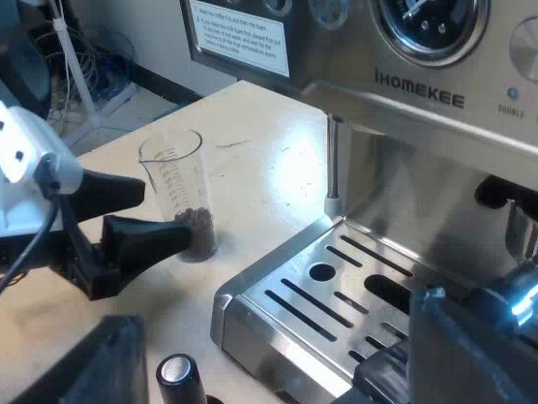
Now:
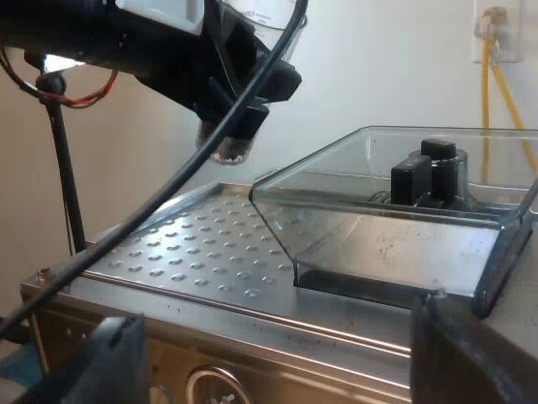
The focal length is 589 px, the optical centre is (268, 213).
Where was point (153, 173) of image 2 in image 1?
out of view
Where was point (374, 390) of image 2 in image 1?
out of view
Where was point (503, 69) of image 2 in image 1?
out of view
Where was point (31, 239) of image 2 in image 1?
out of view
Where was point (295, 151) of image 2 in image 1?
out of view
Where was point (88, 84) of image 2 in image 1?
out of view
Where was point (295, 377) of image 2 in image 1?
out of view
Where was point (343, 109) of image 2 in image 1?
out of view
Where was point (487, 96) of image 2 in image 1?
out of view
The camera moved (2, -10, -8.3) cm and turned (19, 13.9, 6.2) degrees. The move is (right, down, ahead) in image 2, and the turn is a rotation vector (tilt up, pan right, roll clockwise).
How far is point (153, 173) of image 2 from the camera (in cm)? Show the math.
Same point in image 1: out of view, so can't triangulate
Depth ≈ 154.7 cm
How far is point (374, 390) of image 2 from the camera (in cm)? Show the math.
Same point in image 1: out of view, so can't triangulate
Depth ≈ 24.3 cm
